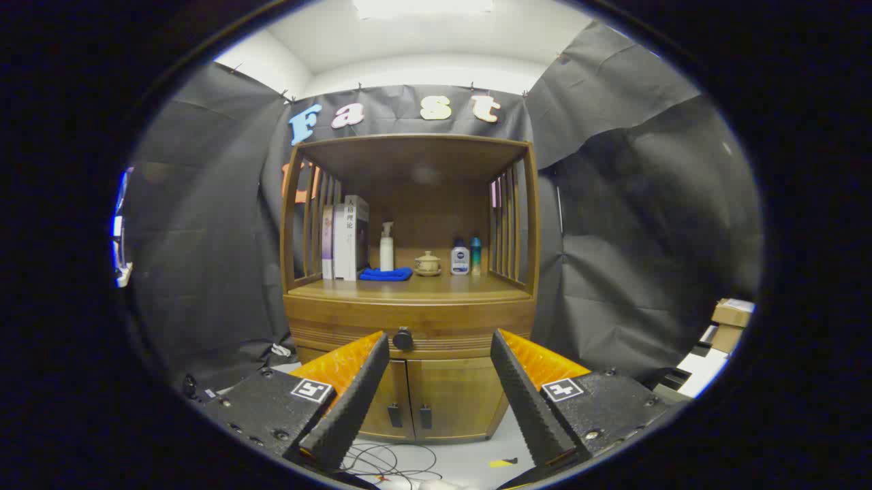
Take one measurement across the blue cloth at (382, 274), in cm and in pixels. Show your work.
Physical span ≈ 14.4 cm
Edges: (361, 275), (411, 274)
Apparent span = sqrt((411 - 361)^2 + (275 - 274)^2) = 50 px
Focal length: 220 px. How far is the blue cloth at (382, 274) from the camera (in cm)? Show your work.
Distance = focal length * physical span / apparent span = 220 * 14.4 / 50 = 63.4 cm
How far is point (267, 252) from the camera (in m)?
0.982
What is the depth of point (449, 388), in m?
0.402
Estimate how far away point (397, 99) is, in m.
1.114
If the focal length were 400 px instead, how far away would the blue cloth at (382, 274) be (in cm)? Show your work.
Distance = focal length * physical span / apparent span = 400 * 14.4 / 50 = 115.2 cm
